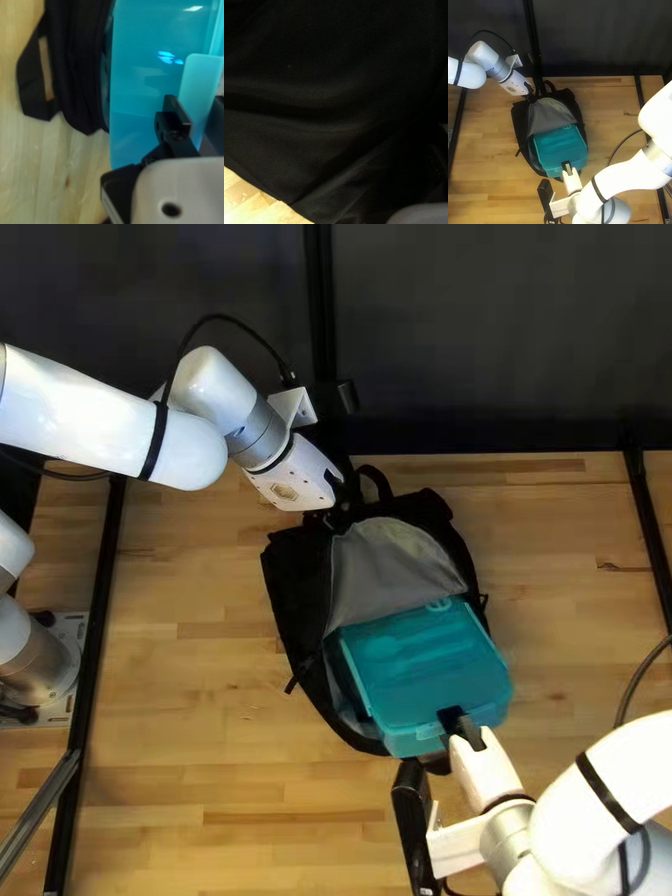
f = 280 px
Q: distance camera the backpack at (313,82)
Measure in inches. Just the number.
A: 6.8
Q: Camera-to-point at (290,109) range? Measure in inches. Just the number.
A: 6.7
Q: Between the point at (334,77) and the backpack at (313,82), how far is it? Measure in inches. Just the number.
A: 0.6
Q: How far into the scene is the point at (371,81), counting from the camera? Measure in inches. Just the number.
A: 7.0
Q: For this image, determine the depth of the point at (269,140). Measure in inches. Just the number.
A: 6.7
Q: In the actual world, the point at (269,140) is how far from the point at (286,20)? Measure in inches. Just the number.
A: 3.1
